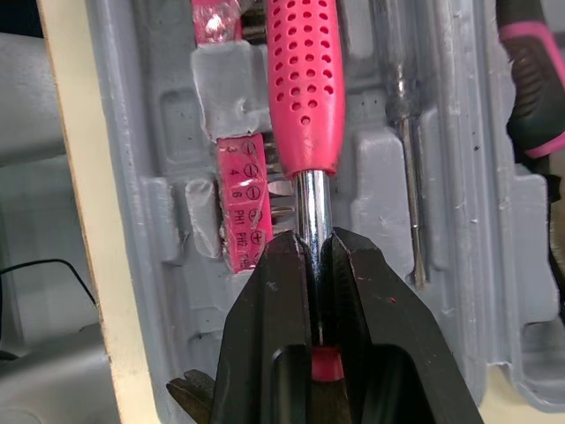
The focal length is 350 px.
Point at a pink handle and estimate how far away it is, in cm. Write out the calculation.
Pixel: (306, 90)
Edges: (269, 89), (343, 85)
Size in the image = √((343 − 269)² + (89 − 85)²) = 74 px
Physical size ≈ 2.2 cm
Depth = focal length × physical size / size in the image = 350 × 2.2 / 74 = 10.4 cm
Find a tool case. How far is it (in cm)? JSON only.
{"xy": [175, 96], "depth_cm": 12.9}
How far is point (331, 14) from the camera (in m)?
0.104
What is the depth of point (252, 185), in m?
0.120
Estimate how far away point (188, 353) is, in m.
0.134
